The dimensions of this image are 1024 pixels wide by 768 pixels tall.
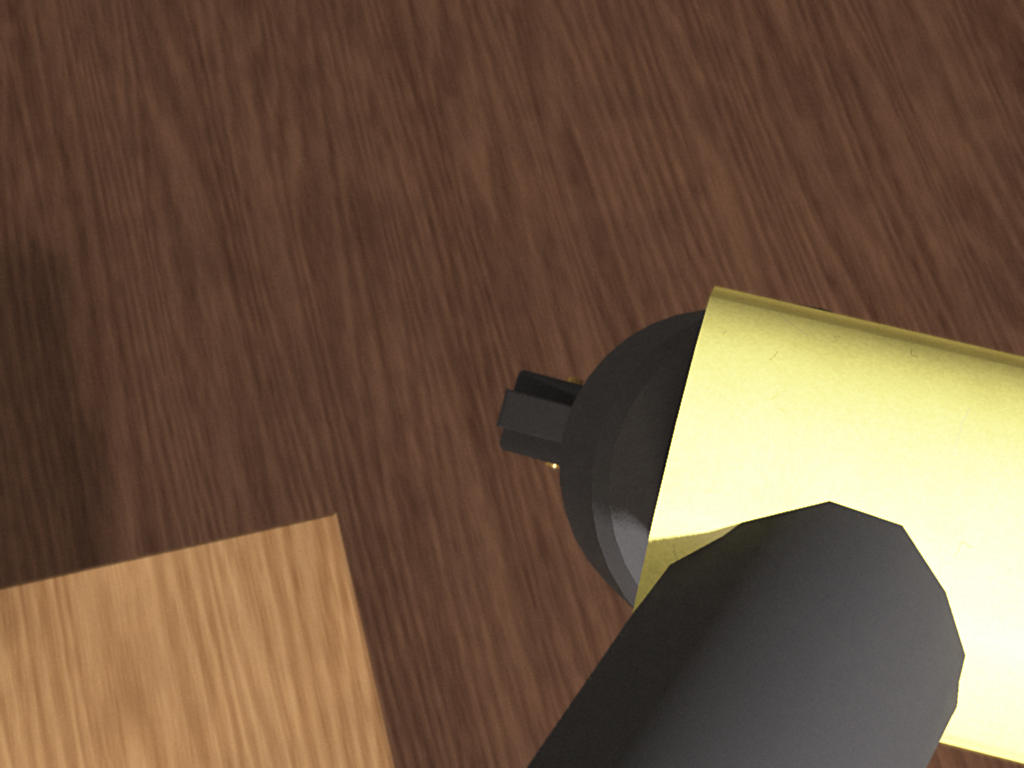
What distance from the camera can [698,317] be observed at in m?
0.379

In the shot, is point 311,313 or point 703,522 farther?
point 311,313

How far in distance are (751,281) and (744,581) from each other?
68.97 inches

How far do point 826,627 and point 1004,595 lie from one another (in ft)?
0.094

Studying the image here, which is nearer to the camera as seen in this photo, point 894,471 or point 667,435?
point 894,471

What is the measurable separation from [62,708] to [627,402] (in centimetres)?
58.5

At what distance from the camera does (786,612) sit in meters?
0.256

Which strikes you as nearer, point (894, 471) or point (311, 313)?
point (894, 471)

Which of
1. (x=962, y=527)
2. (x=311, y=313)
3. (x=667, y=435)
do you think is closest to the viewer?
(x=962, y=527)

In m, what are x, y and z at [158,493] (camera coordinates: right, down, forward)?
(-0.340, 0.105, 1.875)

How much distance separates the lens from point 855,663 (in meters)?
0.254

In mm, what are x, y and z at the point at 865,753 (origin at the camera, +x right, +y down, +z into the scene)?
(45, 47, 249)

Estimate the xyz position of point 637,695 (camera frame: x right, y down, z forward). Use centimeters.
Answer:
(1.6, 4.0, 24.8)

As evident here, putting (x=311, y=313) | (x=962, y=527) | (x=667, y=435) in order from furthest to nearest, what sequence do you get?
(x=311, y=313) → (x=667, y=435) → (x=962, y=527)

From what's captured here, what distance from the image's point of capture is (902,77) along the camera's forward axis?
211.9 centimetres

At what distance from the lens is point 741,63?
6.977 ft

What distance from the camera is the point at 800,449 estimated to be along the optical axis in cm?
27.1

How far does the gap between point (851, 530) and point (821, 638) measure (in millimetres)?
19

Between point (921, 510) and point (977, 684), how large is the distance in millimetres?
26

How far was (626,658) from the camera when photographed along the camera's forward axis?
10.15 inches

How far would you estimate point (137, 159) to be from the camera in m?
2.060

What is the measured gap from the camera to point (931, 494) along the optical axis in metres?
0.268

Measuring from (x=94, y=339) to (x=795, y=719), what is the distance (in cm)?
177.2
